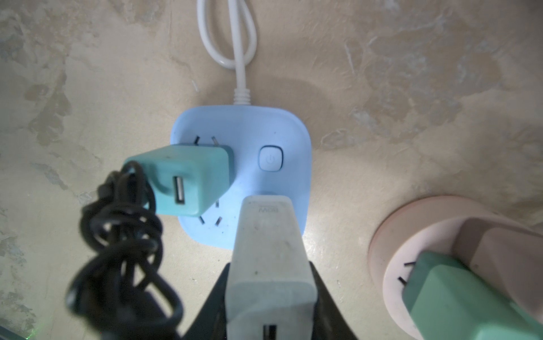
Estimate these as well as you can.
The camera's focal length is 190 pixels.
[request] Which is at a greater distance from the camera, the teal cube adapter near <188, 179> or the point at <375, 317>? Answer in a sentence.
[reply] The point at <375, 317> is the farther one.
[request] From the camera's point of view, is the plug near <270, 258> or the strip near <264, 129> farther away? Answer in a sentence.
[reply] That's the strip.
[request] Find which of the point at <372, 274> and the point at <45, 141> lies farther from the camera. Answer in a sentence.
[reply] It would be the point at <45, 141>.
[request] Tell me whether the point at <252, 117> is closer to the camera than the point at <323, 142>. True or false?
[reply] True
[request] Can you tell how far the point at <43, 235> is from the camera? Tell me briefly.
[reply] 21.2 centimeters or so.
